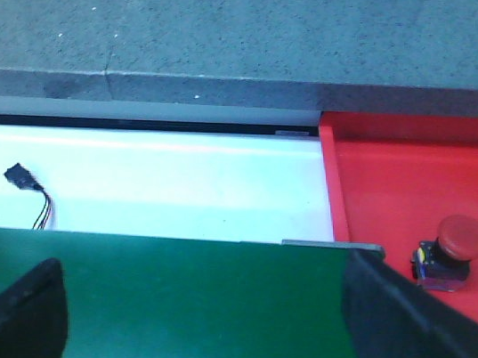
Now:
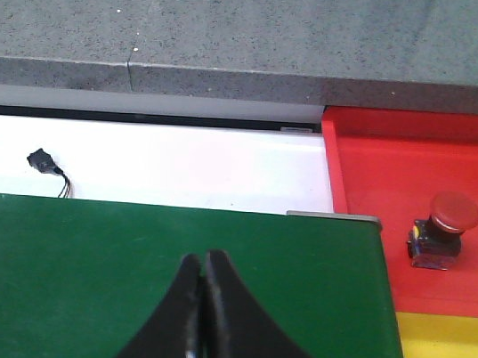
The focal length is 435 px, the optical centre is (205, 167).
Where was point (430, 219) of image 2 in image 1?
[437, 243]
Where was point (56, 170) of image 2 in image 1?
[35, 187]
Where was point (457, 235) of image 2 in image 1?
[466, 262]
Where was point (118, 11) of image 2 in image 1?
[94, 8]
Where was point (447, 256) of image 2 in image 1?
[454, 280]
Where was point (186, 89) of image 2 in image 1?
[171, 97]
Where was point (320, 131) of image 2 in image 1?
[317, 135]
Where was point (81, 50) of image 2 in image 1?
[54, 57]
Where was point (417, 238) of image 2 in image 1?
[422, 261]
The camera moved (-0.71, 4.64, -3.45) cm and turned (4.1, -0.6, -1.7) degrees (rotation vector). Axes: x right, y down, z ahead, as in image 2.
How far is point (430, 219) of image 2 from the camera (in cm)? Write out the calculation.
Same point in image 1: (437, 243)
Lens distortion: small
With the camera's turn undone = (437, 243) rotated by (-4.1, 0.6, 1.7) degrees = (444, 283)
Parallax in y = 283 - 219 = 64 px
Pixels from centre = 283 - 167 = 116 px
Depth = (focal length · move down - pixels from centre · move ahead) / parallax = (435 · 4.64 - 116 · (-3.45)) / 64 = (2018.4 - (-400.2)) / 64 = 2418.6 / 64 = 37.8 cm
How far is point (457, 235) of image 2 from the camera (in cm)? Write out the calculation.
Same point in image 1: (466, 262)
Lens distortion: small
With the camera's turn undone = (466, 262) rotated by (-4.1, 0.6, 1.7) degrees = (474, 304)
Parallax in y = 304 - 235 = 69 px
Pixels from centre = 304 - 167 = 137 px
Depth = (focal length · move down - pixels from centre · move ahead) / parallax = (435 · 4.64 - 137 · (-3.45)) / 69 = (2018.4 - (-472.65)) / 69 = 2491.05 / 69 = 36.1 cm
